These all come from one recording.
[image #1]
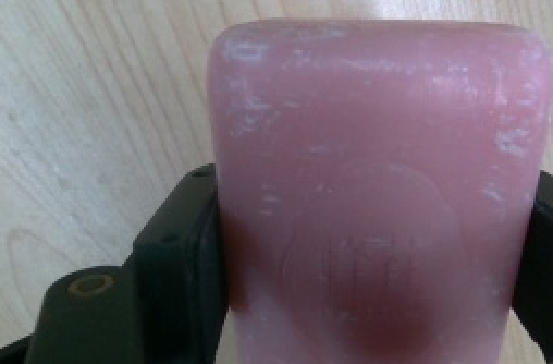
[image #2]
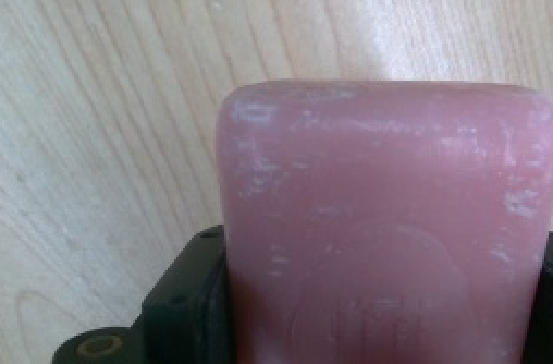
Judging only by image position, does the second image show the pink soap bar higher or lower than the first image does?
lower

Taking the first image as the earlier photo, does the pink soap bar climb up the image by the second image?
no

